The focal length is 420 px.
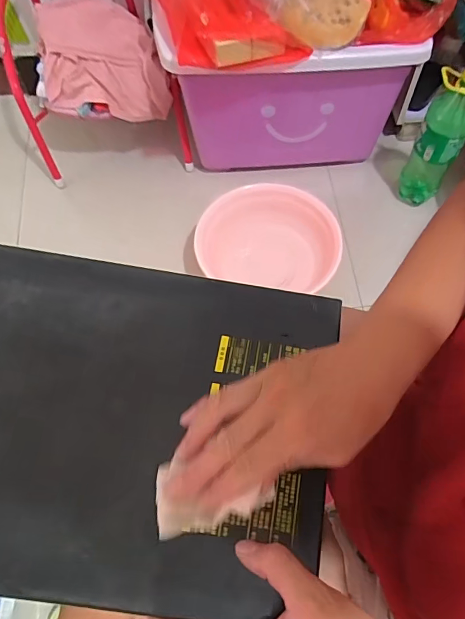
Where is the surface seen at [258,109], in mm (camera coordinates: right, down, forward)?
(68, -444, 1005)

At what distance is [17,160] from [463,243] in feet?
5.606

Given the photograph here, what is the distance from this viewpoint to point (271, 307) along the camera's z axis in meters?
0.327

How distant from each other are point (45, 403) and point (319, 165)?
108.7cm

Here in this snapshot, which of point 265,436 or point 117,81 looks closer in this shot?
point 265,436

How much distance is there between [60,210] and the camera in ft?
4.132

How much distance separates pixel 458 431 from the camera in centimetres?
25.6

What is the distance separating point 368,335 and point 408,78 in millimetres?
912

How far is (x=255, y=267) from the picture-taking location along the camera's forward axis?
101.9 centimetres

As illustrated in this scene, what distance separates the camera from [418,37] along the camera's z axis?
2.890 feet

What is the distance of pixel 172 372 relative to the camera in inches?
11.92

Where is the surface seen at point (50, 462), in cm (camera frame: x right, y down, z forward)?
(-11.7, 10.1, 27.4)

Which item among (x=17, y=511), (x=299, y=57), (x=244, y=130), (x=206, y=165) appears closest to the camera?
(x=17, y=511)

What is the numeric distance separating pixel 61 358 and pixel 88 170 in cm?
102.7

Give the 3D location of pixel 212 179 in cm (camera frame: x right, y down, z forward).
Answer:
(-4.7, -35.0, 122.1)

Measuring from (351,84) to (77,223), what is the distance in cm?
81.5

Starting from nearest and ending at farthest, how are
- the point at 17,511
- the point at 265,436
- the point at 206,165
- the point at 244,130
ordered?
1. the point at 265,436
2. the point at 17,511
3. the point at 244,130
4. the point at 206,165

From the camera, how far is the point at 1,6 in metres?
1.022

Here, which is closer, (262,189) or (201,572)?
(201,572)

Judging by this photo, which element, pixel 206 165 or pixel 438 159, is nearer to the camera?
pixel 438 159

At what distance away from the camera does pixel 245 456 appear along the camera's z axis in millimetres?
237

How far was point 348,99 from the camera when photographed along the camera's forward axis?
0.990 metres

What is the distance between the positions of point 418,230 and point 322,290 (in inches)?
13.23
